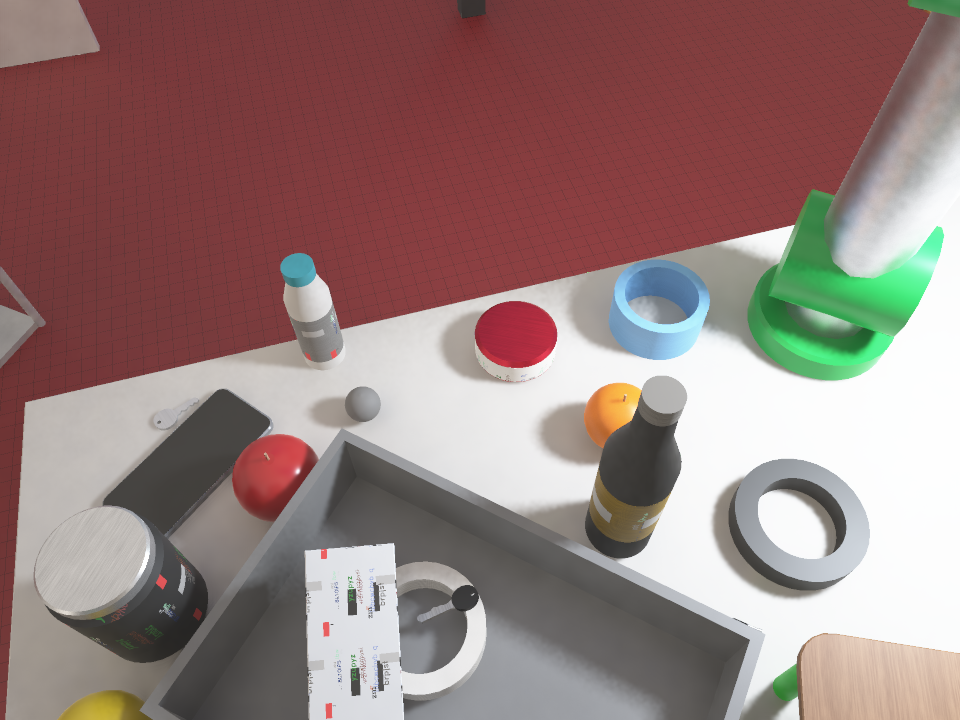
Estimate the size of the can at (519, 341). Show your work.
Physical size ≈ 8.2 cm
Edge pixels: (475, 341), (556, 341)
Size in pixels = 556 − 475 = 81 px
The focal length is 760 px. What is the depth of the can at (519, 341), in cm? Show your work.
Depth = focal length × physical size / size in pixels = 760 × 8.2 / 81 = 76.9 cm
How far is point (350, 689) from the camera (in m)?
0.510
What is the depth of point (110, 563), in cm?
54.9
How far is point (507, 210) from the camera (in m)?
2.022
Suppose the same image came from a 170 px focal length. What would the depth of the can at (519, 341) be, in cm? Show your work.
Depth = focal length × physical size / size in pixels = 170 × 8.2 / 81 = 17.2 cm
